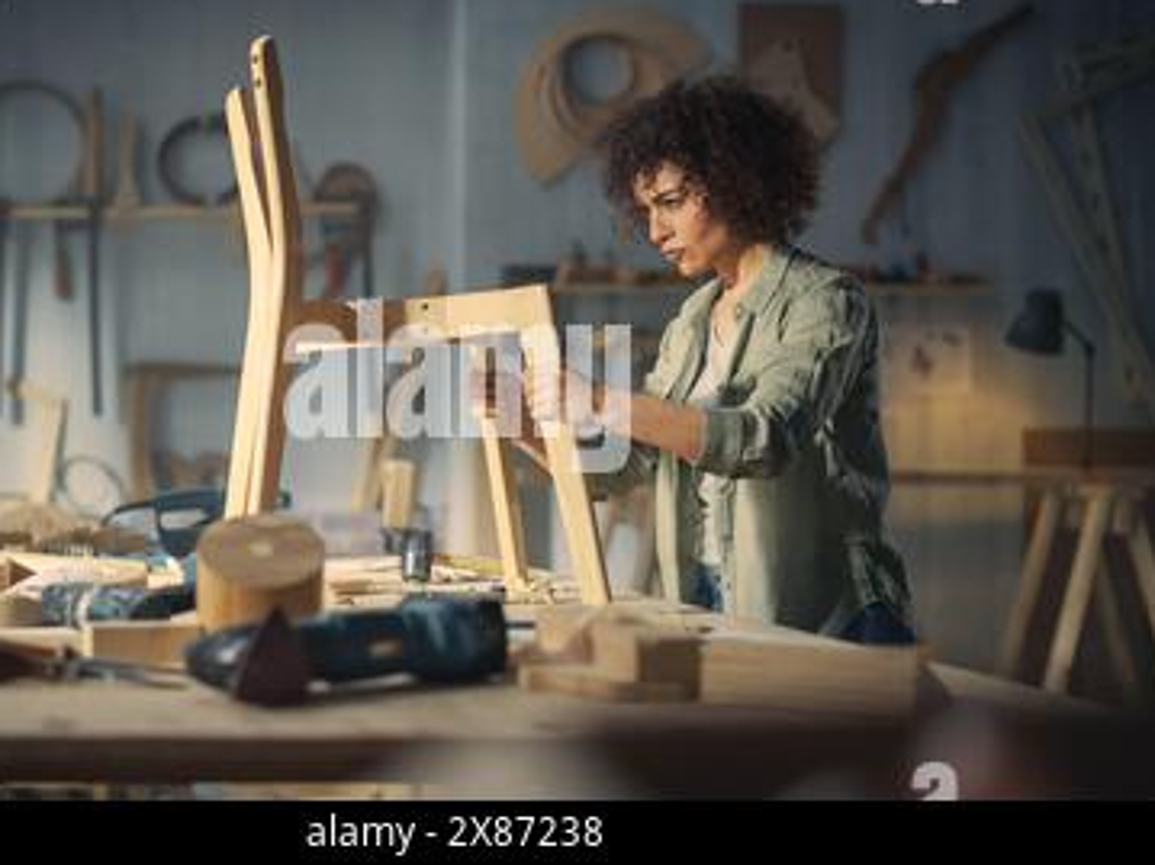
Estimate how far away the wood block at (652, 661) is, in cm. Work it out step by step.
Endpoints: (591, 656), (701, 656)
Physical size ≈ 9.6 cm
Apparent size = 701 - 591 = 110 px
Focal length ≈ 1670 px
Depth = focal length × physical size / apparent size = 1670 × 9.6 / 110 = 145.7 cm
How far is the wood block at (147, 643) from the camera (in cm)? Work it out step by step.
Endpoints: (79, 633), (200, 633)
Physical size ≈ 11.7 cm
Apparent size = 200 - 79 = 121 px
Depth = focal length × physical size / apparent size = 1670 × 11.7 / 121 = 161.5 cm
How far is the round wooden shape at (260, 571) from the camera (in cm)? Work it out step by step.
Endpoints: (196, 571), (324, 571)
Physical size ≈ 12.6 cm
Apparent size = 324 - 196 = 128 px
Depth = focal length × physical size / apparent size = 1670 × 12.6 / 128 = 164.4 cm
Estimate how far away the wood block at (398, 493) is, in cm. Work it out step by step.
Endpoints: (399, 457), (398, 529)
Physical size ≈ 19.3 cm
Apparent size = √((399 - 398)² + (529 - 457)²) = 72 px
Depth = focal length × physical size / apparent size = 1670 × 19.3 / 72 = 447.7 cm
